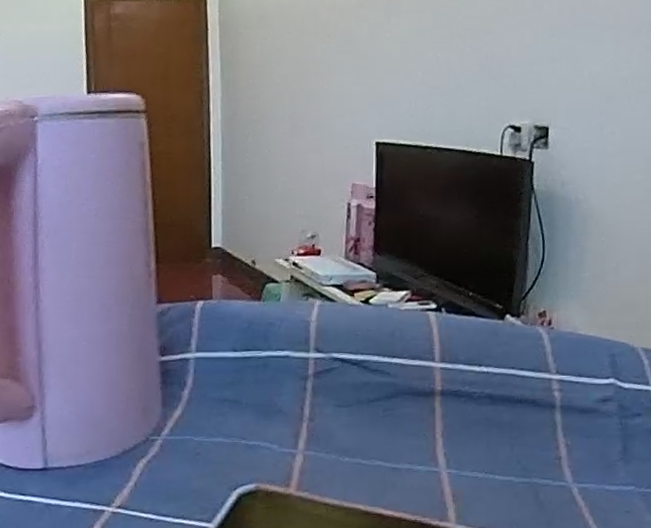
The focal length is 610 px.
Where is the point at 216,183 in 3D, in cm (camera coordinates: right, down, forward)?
(-77.8, -60.5, 442.4)

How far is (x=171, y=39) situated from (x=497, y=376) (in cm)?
424.5

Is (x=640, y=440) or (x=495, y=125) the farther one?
(x=495, y=125)

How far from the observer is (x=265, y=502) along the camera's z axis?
233mm

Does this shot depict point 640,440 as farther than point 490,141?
No

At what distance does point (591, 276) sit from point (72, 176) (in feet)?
5.09

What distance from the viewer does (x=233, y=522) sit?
22.2cm

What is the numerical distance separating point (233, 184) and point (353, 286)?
224.1 centimetres

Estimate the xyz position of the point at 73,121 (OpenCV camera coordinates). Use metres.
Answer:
(-0.124, -0.080, 0.291)

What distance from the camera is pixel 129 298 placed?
1.105 ft

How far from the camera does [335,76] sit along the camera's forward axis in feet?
9.26

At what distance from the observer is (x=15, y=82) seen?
3.63 metres

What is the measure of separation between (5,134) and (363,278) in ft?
6.53

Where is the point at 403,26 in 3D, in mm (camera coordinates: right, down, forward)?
(354, -958, 2300)

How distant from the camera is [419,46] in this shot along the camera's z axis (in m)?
2.22

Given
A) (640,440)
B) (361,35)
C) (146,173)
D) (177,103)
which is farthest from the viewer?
(177,103)

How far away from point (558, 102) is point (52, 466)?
1.70m

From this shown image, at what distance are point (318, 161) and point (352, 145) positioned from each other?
0.36 m

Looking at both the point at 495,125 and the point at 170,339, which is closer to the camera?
the point at 170,339

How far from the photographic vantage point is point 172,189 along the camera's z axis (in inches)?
168.72

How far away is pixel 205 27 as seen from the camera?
4215mm

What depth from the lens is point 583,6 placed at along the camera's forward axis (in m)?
1.50

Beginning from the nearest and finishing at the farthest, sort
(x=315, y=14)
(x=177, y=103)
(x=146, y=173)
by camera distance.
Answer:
(x=146, y=173)
(x=315, y=14)
(x=177, y=103)
